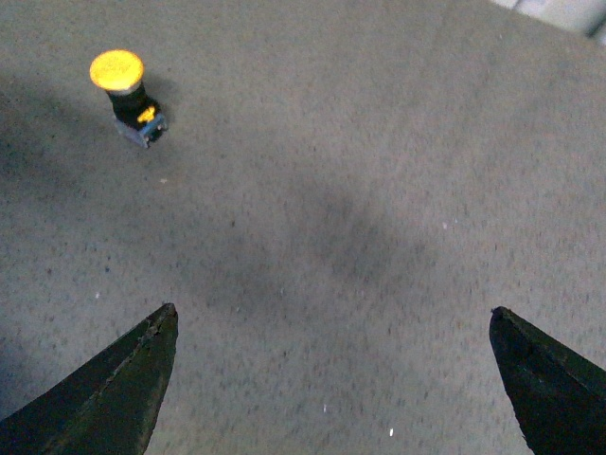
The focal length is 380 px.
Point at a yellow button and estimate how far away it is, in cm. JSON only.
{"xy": [116, 70], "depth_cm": 27.5}
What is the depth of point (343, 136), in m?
0.359
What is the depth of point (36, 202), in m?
0.300
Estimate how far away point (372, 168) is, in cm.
34.6
